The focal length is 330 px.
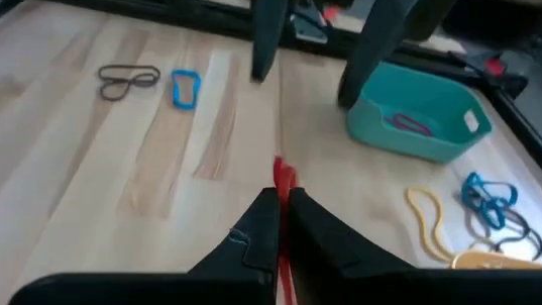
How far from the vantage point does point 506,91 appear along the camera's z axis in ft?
1.814

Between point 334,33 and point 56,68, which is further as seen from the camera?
point 334,33

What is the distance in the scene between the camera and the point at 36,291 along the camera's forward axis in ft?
0.107

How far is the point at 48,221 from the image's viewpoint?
241mm

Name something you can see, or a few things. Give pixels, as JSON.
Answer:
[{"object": "red rubber band", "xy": [282, 188]}]

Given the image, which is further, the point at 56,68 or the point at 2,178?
the point at 56,68

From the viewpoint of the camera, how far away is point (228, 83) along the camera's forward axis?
41.8 cm

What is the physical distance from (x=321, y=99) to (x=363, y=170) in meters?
0.123

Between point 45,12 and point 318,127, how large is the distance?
0.408 meters

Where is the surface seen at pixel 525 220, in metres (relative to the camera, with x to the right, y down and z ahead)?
(0.273, 0.073, 0.365)

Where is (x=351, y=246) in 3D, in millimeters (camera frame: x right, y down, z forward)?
(17, 19, 69)

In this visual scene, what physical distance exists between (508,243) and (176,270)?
0.320 metres

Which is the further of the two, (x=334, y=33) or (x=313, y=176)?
(x=334, y=33)

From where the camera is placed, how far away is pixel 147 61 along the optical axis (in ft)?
1.352

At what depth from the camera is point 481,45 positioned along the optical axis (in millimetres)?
164

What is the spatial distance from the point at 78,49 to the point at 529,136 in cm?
61.2

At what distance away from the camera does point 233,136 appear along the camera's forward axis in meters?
0.352

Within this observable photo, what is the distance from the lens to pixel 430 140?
37.3 cm
